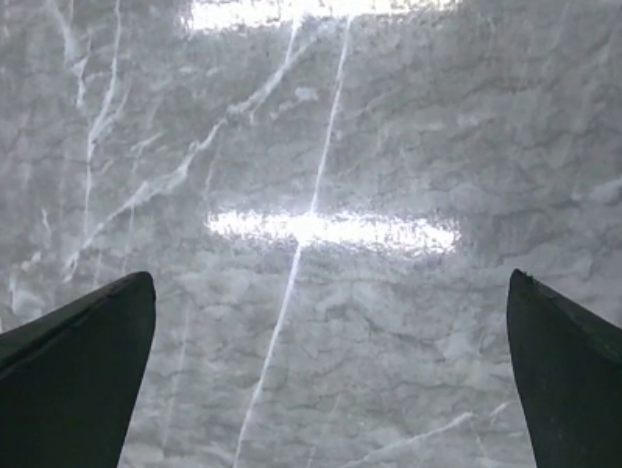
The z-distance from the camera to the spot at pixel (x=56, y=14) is 0.256 metres.
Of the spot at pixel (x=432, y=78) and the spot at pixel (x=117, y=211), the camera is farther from the spot at pixel (x=117, y=211).
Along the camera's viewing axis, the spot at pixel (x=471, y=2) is 0.184 metres out.
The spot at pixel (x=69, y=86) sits 0.266 metres from the camera.
